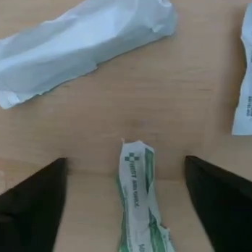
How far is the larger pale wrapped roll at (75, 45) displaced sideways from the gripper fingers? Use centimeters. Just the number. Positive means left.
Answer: 2.1
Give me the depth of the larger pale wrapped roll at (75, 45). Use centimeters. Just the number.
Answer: 9.3
